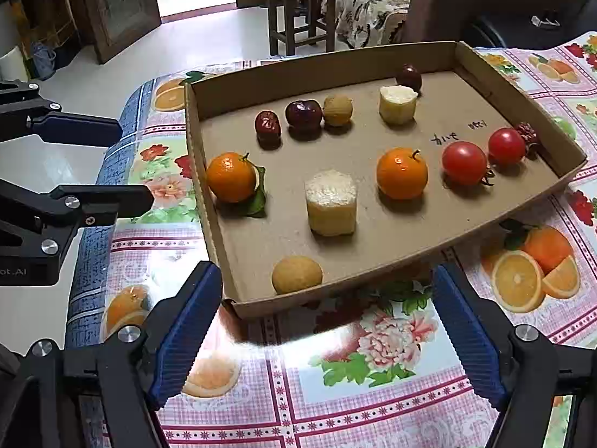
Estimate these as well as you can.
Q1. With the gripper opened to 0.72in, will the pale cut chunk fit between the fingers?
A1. nope

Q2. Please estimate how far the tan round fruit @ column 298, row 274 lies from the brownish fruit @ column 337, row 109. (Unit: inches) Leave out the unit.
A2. 5.7

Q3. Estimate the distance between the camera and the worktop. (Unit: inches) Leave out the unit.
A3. 5.6

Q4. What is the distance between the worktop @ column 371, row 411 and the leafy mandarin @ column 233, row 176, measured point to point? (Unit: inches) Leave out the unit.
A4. 6.4

